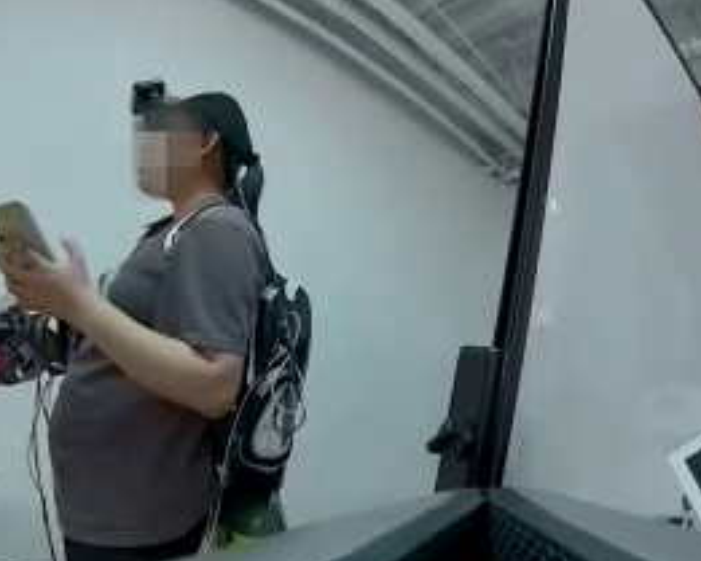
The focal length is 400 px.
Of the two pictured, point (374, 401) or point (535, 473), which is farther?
point (374, 401)

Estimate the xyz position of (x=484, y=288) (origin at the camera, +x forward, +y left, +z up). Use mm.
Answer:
(2280, -779, -49)

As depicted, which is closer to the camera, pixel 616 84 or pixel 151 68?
pixel 616 84

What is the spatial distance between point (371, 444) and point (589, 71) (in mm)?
1856

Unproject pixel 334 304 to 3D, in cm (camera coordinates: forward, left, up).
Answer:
(184.7, 7.4, -10.8)

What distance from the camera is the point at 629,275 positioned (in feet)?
1.065

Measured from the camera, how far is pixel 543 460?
9.80 inches

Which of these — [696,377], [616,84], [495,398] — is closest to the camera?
[495,398]

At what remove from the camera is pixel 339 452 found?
1.805 m

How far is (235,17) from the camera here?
5.675 ft

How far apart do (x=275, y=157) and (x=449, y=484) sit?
1.730m

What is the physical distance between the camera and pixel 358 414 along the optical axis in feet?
6.110

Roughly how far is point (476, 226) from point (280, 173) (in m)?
1.159

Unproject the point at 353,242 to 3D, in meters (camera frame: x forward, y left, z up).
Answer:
(1.908, -0.009, 0.175)

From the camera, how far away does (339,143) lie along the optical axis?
1911mm

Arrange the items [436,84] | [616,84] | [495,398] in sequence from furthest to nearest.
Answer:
[436,84] > [616,84] > [495,398]

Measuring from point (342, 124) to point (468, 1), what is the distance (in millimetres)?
864

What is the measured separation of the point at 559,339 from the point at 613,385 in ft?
0.333

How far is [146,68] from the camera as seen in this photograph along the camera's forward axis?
5.207ft

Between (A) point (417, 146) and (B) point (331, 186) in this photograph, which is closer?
(B) point (331, 186)

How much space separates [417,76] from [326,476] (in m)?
1.918

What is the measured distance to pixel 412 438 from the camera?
1.981m

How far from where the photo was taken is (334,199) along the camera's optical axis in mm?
1882
